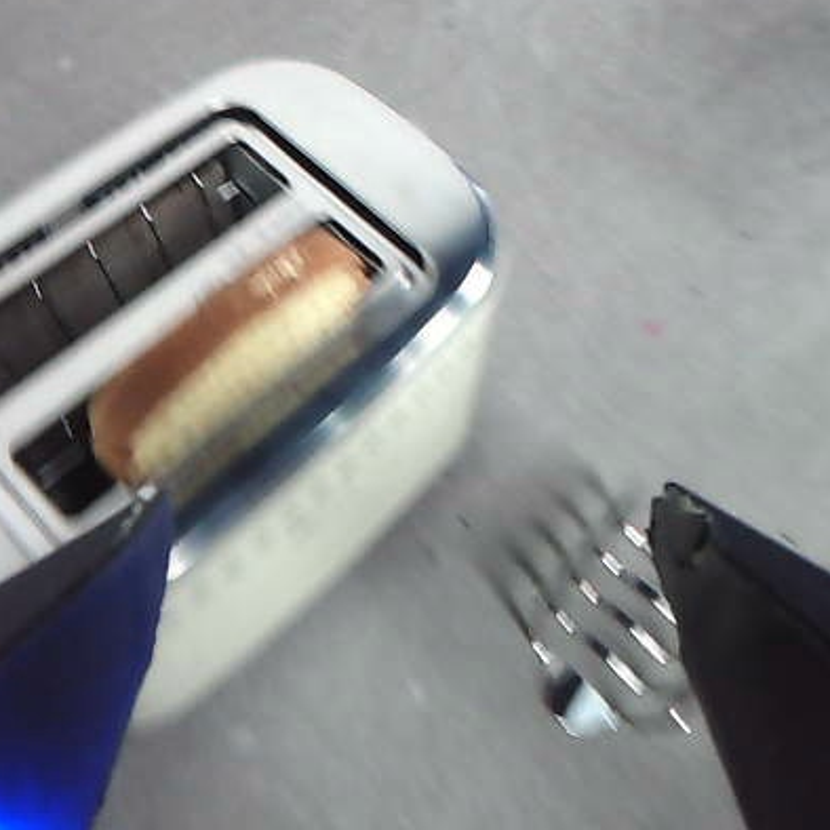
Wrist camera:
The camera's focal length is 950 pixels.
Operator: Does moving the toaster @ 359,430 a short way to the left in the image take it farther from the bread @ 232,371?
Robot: No
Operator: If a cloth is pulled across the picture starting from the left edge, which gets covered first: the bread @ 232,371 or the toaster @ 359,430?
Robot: The bread
